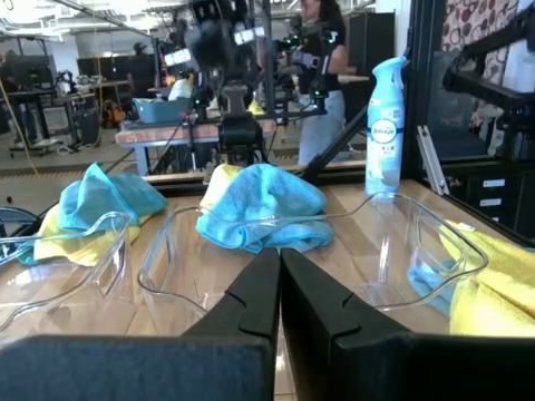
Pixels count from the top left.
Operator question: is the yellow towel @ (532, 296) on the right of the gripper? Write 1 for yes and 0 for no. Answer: 1
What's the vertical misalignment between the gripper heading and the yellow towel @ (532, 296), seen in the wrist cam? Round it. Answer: 10 cm down in the wrist view.
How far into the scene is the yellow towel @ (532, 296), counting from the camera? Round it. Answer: 27 cm.
